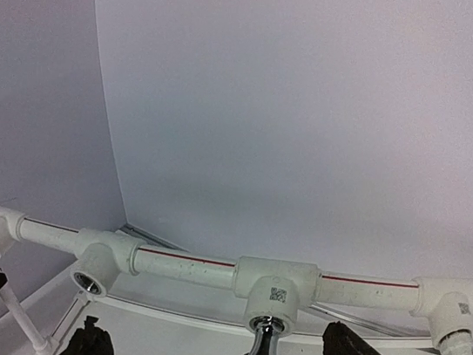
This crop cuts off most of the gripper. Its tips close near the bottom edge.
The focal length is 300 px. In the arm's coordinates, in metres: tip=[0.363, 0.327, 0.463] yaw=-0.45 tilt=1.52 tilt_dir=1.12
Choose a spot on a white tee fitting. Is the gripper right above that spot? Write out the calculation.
White tee fitting: pixel (275, 286)
Where the gripper would land: below the picture
Offset right in the picture: about 0.039 m
Offset up in the picture: about 0.090 m
Picture right, in the arm's axes = (cos(yaw), sin(yaw)) = (cos(-0.45), sin(-0.45)) = (0.900, -0.435)
Picture up, in the arm's axes = (-sin(yaw), cos(yaw)) = (0.435, 0.900)
Move = offset right * picture right + offset up * picture up = 0.039 * (0.900, -0.435) + 0.090 * (0.435, 0.900) = (0.074, 0.064) m
Target = tip + move = (0.363, 0.327) + (0.074, 0.064) = (0.437, 0.391) m
Length of the move = sqrt(0.074^2 + 0.064^2) = 0.098 m
Lined up (within 0.02 m)? 0.098 >= 0.02, so no
